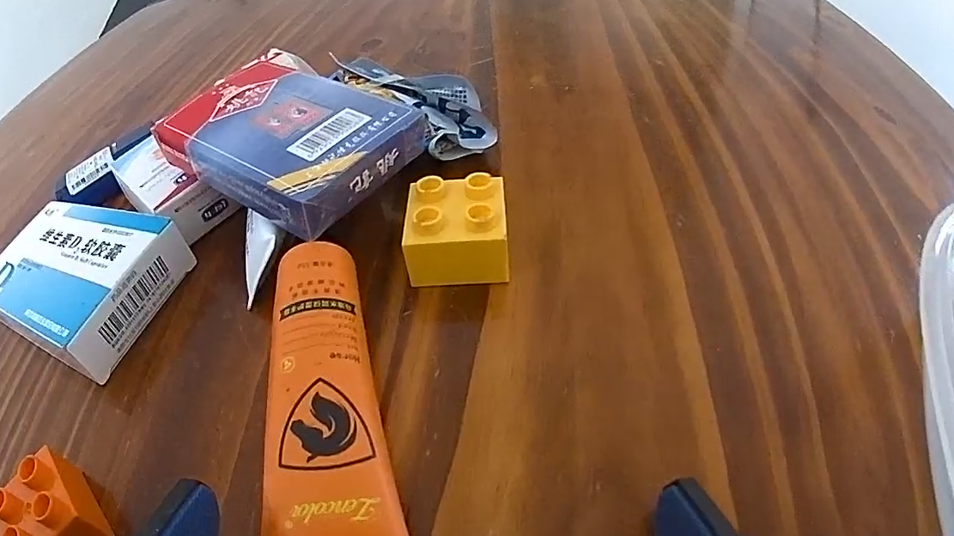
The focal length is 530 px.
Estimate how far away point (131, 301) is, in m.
0.16
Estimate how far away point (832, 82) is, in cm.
23.9
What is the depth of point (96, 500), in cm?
13.2
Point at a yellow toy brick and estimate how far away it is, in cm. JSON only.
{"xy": [457, 220], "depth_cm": 15.6}
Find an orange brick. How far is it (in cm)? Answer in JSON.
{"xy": [51, 526], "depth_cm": 10.7}
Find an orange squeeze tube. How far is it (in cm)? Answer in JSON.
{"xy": [333, 531], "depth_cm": 10.8}
